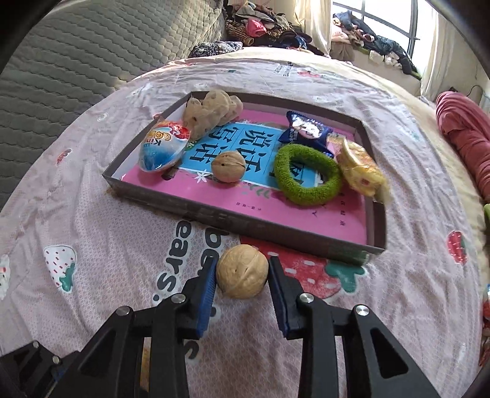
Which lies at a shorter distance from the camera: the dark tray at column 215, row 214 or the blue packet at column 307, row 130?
the dark tray

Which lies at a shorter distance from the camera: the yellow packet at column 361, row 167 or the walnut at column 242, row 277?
the walnut

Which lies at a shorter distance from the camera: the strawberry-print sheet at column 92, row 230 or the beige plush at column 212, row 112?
the strawberry-print sheet

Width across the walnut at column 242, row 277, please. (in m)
0.031 m

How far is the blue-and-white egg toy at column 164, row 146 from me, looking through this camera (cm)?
17.5 cm

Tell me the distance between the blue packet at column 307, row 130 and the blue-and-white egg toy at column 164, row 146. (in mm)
168 mm

